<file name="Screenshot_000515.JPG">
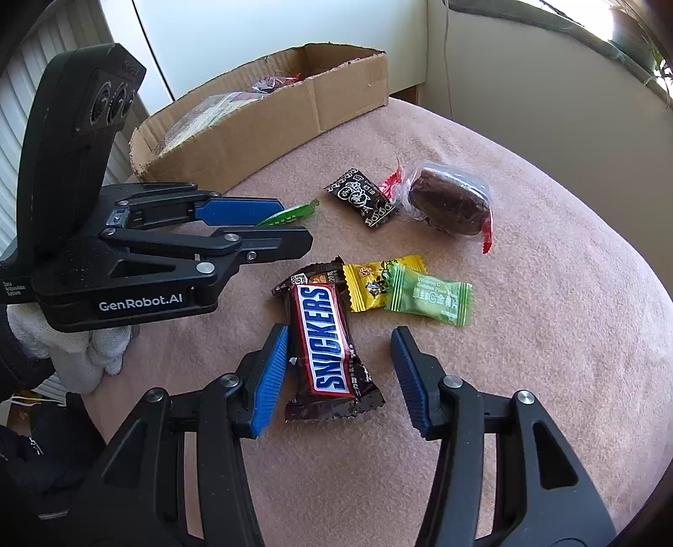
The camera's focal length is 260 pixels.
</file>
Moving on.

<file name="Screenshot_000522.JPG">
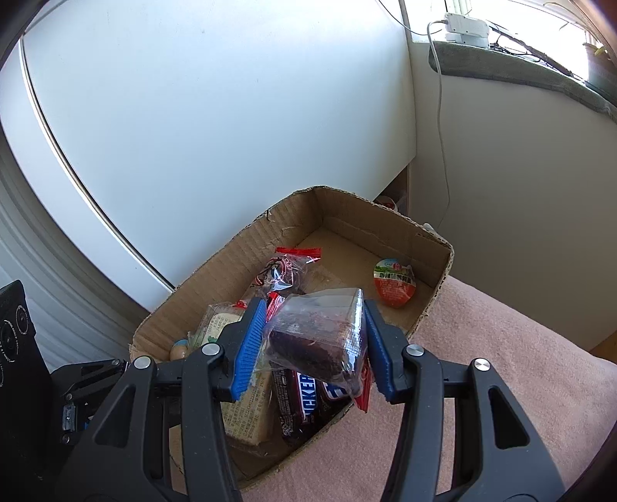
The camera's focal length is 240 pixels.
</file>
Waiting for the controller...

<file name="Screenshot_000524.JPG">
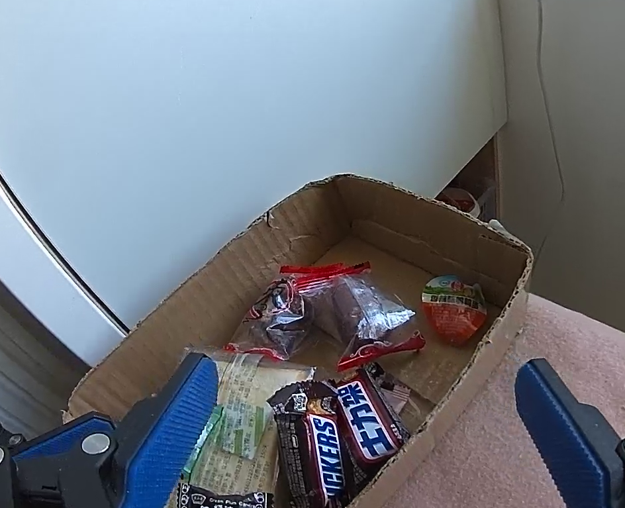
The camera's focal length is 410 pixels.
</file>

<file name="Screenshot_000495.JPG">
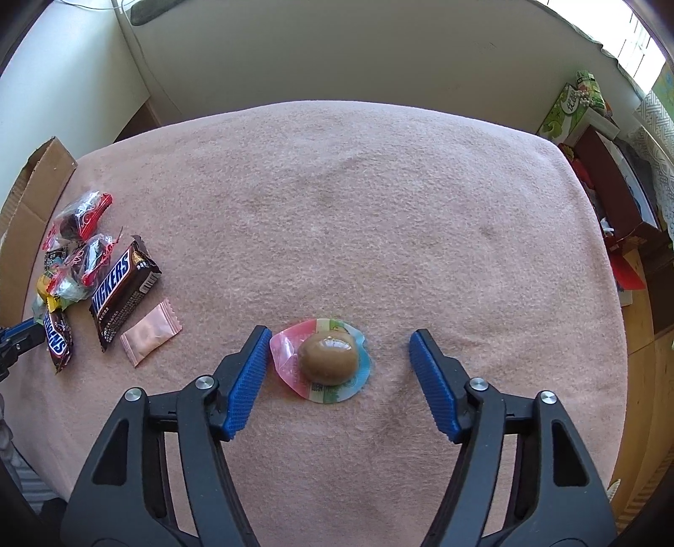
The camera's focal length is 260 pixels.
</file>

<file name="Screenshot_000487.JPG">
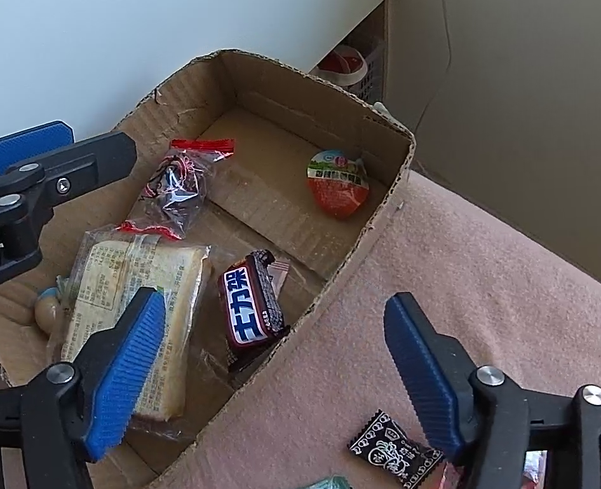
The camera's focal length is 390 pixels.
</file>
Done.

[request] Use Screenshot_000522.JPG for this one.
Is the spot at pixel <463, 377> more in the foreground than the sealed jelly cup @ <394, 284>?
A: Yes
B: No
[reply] A
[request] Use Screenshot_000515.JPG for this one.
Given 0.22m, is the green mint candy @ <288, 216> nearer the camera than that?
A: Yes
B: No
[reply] A
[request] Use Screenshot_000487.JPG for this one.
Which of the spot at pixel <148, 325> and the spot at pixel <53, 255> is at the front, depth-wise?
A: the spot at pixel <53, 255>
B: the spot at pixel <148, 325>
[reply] B
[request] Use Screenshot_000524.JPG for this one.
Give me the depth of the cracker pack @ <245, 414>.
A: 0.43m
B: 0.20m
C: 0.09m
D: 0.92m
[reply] B
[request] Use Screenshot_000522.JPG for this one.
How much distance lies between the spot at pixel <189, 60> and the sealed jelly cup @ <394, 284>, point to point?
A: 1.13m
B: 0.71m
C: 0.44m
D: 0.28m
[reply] D
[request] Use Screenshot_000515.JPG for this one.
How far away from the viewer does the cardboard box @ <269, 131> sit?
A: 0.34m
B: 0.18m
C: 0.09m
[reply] B
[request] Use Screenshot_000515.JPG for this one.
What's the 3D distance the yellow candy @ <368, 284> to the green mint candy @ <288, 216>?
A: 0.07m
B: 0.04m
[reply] A
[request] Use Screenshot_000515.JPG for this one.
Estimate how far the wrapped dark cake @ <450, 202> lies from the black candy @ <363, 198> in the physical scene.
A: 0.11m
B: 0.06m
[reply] B
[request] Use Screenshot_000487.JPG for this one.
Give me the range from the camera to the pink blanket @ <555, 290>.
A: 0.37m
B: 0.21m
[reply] B
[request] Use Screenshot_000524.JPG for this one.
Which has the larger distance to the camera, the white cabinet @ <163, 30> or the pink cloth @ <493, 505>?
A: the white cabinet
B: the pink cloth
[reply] A
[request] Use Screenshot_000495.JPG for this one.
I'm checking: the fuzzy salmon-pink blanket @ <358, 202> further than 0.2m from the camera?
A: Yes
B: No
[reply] B
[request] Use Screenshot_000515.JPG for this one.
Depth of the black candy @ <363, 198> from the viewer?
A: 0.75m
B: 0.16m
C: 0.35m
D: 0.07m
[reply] B
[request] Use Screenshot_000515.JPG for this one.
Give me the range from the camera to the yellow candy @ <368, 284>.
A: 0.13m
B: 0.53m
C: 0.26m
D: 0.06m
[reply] A
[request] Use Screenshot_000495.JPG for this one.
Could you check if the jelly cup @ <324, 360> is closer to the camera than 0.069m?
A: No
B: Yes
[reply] A
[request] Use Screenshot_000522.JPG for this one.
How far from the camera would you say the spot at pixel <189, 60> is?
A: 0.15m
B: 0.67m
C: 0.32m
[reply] A
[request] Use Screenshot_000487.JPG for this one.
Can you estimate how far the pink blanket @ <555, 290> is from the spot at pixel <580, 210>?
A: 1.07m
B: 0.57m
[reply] B
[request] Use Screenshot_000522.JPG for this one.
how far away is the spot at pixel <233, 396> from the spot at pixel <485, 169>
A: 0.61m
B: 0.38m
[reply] A
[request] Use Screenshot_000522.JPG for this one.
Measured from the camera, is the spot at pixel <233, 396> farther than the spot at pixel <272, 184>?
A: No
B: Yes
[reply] A
